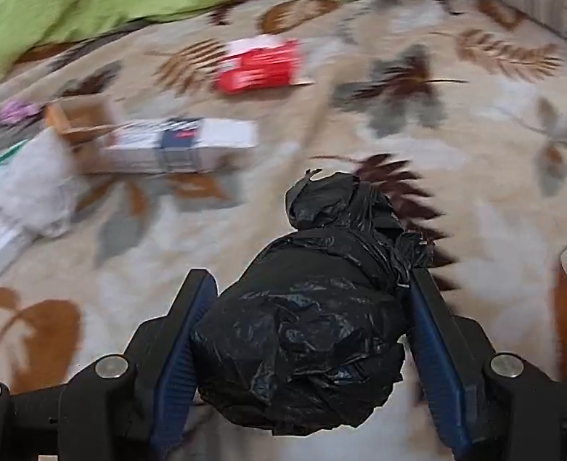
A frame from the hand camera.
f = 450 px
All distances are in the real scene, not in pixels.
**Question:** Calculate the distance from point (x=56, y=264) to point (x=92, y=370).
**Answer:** 21.6 centimetres

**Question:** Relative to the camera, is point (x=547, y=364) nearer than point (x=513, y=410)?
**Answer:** no

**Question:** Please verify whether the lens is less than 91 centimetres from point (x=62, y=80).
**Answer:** yes

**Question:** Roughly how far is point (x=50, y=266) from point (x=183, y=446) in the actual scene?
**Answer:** 15.1 centimetres

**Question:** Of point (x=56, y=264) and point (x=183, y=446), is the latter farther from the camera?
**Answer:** no

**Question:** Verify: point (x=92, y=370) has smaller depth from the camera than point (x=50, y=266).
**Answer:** yes

